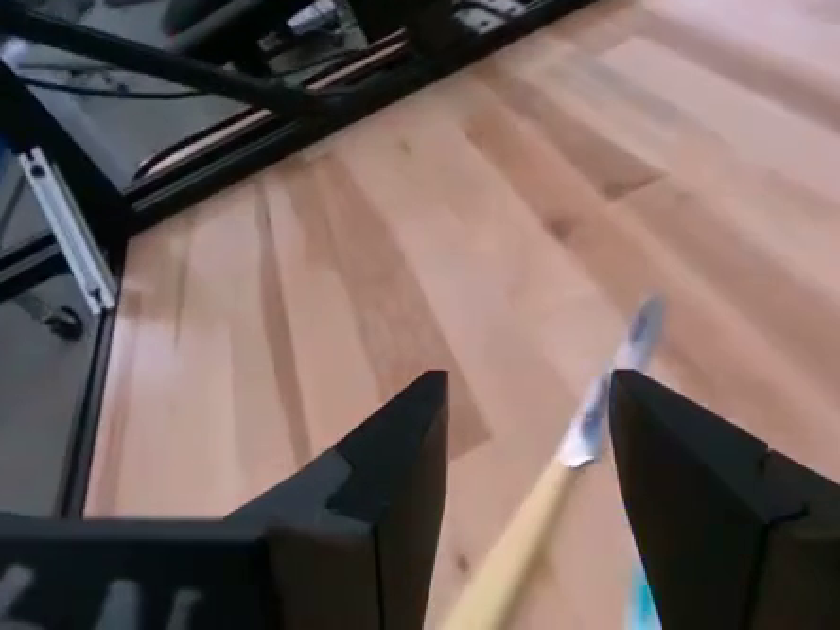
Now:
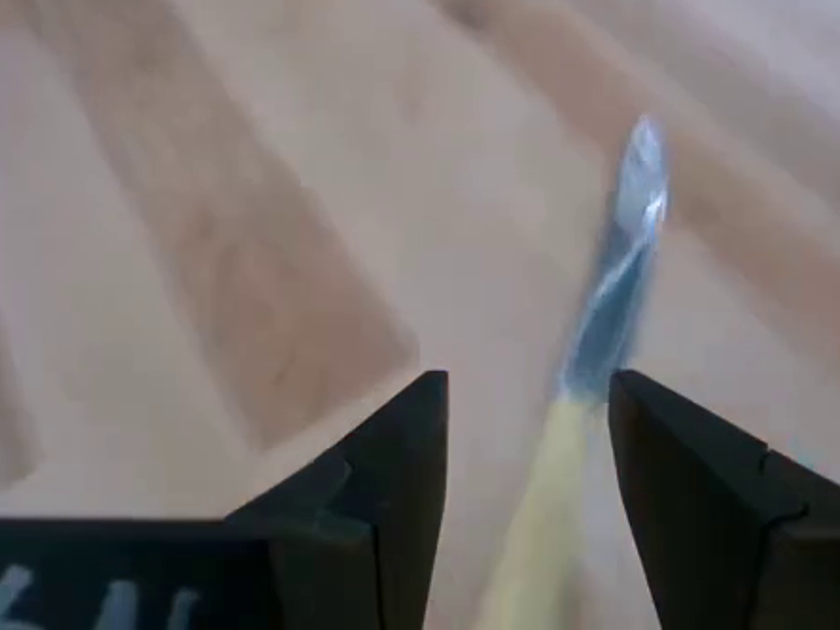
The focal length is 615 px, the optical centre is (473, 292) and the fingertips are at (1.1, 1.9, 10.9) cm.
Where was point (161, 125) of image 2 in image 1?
[385, 316]
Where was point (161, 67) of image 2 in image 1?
[390, 281]
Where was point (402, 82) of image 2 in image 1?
[513, 279]
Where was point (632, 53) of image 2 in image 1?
[662, 243]
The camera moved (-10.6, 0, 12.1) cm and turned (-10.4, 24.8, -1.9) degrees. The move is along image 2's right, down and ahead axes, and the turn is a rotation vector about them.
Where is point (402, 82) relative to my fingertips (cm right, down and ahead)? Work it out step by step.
Same point in image 1: (513, 279)
Lens distortion: small
With the camera's turn undone = (513, 279) rotated by (10.4, -24.8, 1.9) degrees = (236, 156)
Disparity in x = 236 - 402 = -166 px
Pixels from centre = 236 - 473 = -237 px
Depth = (focal length * move right - pixels from centre * move ahead) / disparity = (615 * (-10.6) - (-237) * 12.1) / (-166) = (-6519 - (-2867.7)) / (-166) = -3651.3 / (-166) = 22.0 cm
Right of the camera = (x - centre x) * depth / focal length = (402 - 473) * 22.0 / 615 = -2.5 cm
Down from the camera = (y - centre y) * depth / focal length = (82 - 292) * 22.0 / 615 = -7.5 cm
From the fingertips = (right, down, depth) - fingertips = (-2.5, -7.5, 22.0) - (1.1, 1.9, 10.9) = (-3.6, -9.4, 11.1) cm
Between the fingers? no
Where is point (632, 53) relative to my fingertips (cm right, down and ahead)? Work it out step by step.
Same point in image 1: (662, 243)
Lens distortion: small
With the camera's turn undone = (662, 243) rotated by (10.4, -24.8, 1.9) degrees = (394, 132)
Disparity in x = 394 - 632 = -238 px
Pixels from centre = 394 - 473 = -79 px
Depth = (focal length * move right - pixels from centre * move ahead) / disparity = (615 * (-10.6) - (-79) * 12.1) / (-238) = (-6519 - (-955.9)) / (-238) = -5563.1 / (-238) = 23.4 cm
Right of the camera = (x - centre x) * depth / focal length = (632 - 473) * 23.4 / 615 = 6.0 cm
Down from the camera = (y - centre y) * depth / focal length = (53 - 292) * 23.4 / 615 = -9.1 cm
From the fingertips = (right, down, depth) - fingertips = (6.0, -9.1, 23.4) - (1.1, 1.9, 10.9) = (4.9, -11.0, 12.5) cm
Between the fingers? no
